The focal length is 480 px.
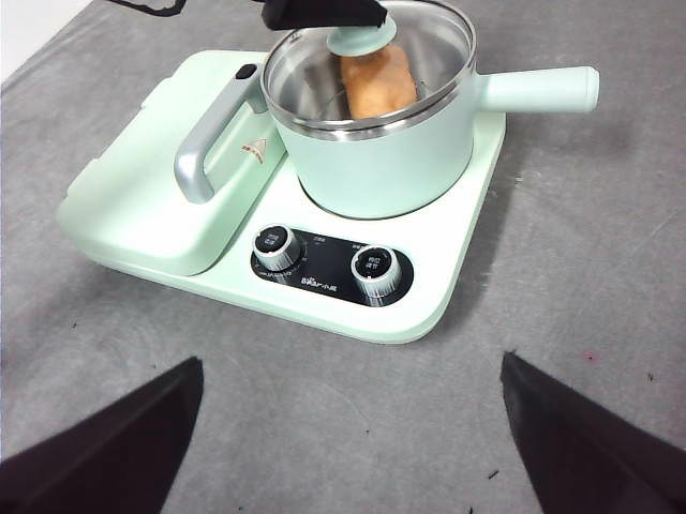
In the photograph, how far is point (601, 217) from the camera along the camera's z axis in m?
0.398

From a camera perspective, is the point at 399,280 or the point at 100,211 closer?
the point at 399,280

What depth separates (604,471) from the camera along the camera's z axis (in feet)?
0.263

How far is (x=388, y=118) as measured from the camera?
305mm

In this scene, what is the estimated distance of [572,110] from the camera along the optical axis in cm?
33.7

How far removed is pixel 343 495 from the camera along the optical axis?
323mm

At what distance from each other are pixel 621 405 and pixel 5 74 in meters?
0.997

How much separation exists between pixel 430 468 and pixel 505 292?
144mm

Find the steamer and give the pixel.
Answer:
(386, 161)

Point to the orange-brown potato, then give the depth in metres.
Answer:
(375, 80), 0.347 metres

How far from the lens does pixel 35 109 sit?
72.5 centimetres

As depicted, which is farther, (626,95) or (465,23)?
(626,95)

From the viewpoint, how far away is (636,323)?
1.126 ft

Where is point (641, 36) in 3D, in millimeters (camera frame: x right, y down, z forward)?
(306, -231, 510)

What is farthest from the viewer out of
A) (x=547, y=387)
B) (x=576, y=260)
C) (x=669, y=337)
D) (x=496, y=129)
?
(x=496, y=129)

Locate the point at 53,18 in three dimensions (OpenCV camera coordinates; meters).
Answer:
(-0.543, -0.432, 0.878)

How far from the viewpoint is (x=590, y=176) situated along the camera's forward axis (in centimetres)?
42.5

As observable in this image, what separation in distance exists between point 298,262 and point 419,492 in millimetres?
180

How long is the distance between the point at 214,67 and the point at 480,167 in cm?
29.6
